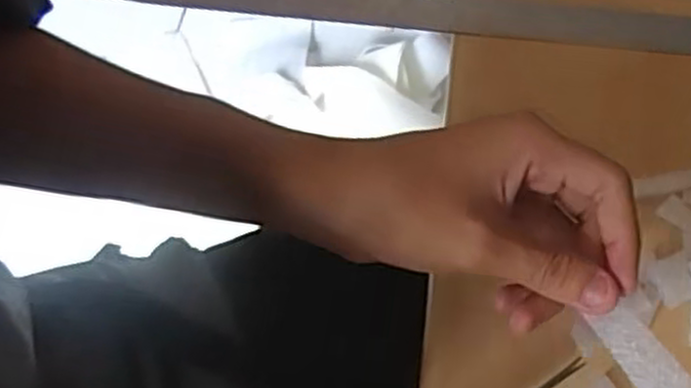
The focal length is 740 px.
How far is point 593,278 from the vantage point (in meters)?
0.268

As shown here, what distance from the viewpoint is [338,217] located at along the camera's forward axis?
0.282m

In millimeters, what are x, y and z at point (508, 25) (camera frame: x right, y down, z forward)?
(95, -99, 420)

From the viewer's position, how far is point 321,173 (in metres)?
0.287

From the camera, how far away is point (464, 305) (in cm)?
34.6

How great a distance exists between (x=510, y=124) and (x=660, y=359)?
0.336 ft

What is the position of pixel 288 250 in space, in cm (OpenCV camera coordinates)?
(-3.6, 3.9, 57.1)

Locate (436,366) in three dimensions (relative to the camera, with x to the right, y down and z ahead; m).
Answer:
(0.043, 0.076, 0.343)

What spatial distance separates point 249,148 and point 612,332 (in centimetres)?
15.4

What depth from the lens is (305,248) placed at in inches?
22.41

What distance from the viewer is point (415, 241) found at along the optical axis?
0.271 meters

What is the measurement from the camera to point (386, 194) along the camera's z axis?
0.277m

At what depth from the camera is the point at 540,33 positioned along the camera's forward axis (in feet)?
1.361

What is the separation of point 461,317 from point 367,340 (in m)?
0.185

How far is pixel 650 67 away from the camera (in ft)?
1.284
